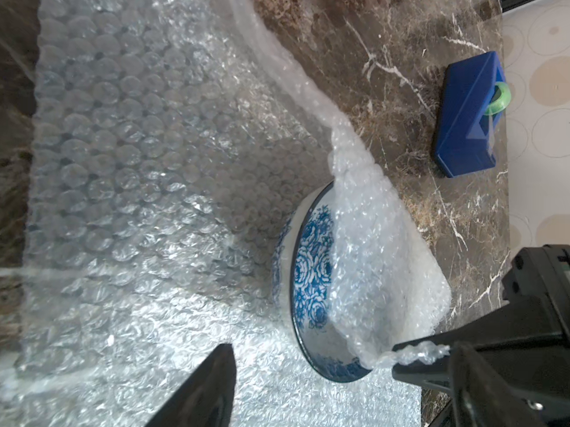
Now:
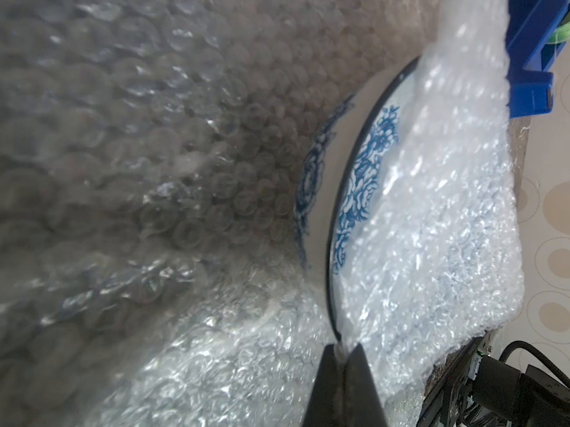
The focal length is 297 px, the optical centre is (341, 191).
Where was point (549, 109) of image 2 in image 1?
[493, 165]
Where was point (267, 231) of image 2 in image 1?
[275, 277]
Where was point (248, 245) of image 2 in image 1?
[263, 286]
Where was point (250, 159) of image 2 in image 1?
[262, 235]
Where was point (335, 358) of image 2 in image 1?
on the gripper
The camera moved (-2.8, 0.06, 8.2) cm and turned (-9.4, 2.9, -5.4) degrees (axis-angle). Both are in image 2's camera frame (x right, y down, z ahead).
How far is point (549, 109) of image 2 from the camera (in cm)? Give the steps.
Same point in image 1: (493, 165)
Lens distortion: small
With the camera's turn undone = (493, 165) rotated by (9.4, -2.9, 5.4) degrees = (482, 130)
Disparity in x = 482 − 549 = -67 px
Pixels from centre = 482 − 341 = 141 px
Depth = (focal length × move right − pixels from centre × move ahead) / disparity = (297 × (-2.8) − 141 × 8.2) / (-67) = (-831.6 − 1156.2) / (-67) = -1987.8 / (-67) = 29.7 cm
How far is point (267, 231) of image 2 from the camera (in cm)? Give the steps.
Same point in image 1: (275, 277)
Lens distortion: small, but non-square pixels can throw off triangulation
Depth ≈ 12.4 cm
